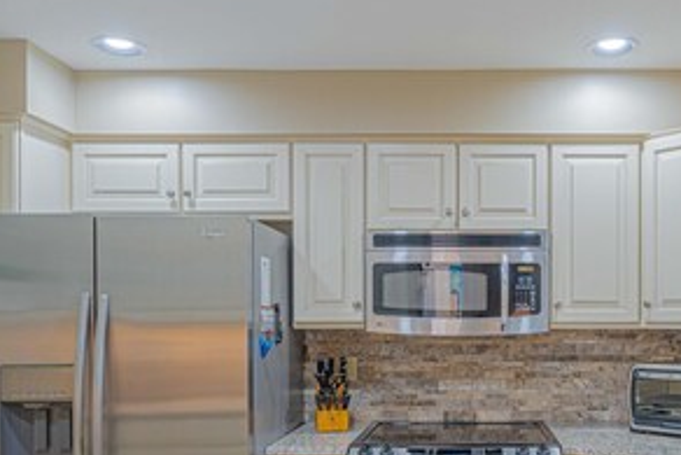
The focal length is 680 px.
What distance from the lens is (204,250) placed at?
2.60 meters

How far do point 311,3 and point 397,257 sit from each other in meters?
1.03

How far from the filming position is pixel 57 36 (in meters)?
3.09

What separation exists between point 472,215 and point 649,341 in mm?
1063

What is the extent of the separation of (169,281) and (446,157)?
1290 mm

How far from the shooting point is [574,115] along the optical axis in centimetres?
300

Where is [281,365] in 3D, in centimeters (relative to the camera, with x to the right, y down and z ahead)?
(-23, 59, 293)

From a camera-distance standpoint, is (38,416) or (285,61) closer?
(38,416)

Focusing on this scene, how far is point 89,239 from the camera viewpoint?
2.64 m

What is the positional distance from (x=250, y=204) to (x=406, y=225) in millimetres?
709

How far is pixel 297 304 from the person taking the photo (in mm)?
3102

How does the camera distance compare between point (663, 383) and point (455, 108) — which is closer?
point (663, 383)

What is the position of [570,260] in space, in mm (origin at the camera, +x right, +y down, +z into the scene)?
(1018, 139, 2898)

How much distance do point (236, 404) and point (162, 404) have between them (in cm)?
25

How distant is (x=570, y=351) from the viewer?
10.2 feet

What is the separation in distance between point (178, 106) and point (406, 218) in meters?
1.14

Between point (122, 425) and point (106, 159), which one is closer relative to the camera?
point (122, 425)

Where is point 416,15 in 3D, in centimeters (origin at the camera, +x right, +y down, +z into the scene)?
(30, -76, 262)

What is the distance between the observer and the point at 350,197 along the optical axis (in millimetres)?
3145

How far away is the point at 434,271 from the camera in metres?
2.90

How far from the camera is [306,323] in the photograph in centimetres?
310
